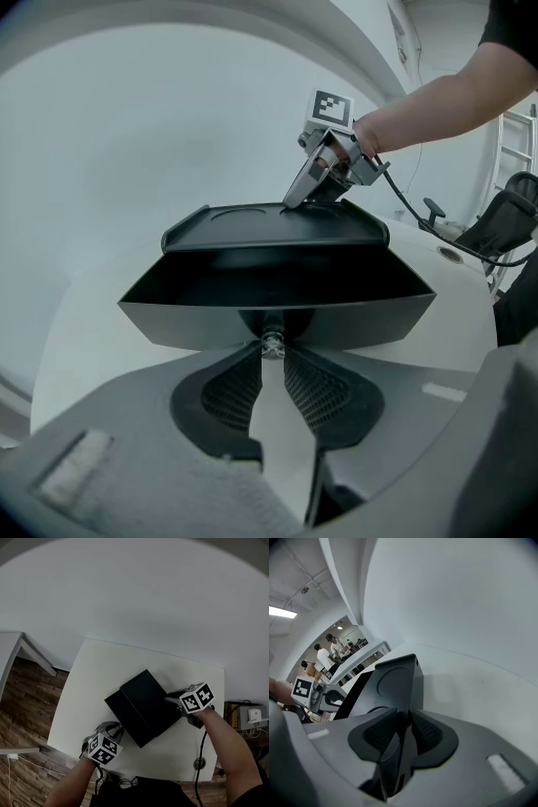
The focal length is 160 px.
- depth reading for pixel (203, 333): 12.6 cm.
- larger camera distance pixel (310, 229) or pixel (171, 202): Pixel (171, 202).
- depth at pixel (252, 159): 39.8 cm.
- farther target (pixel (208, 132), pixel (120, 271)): Pixel (208, 132).
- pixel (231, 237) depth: 16.9 cm.
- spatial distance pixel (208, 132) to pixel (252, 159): 14.1 cm.
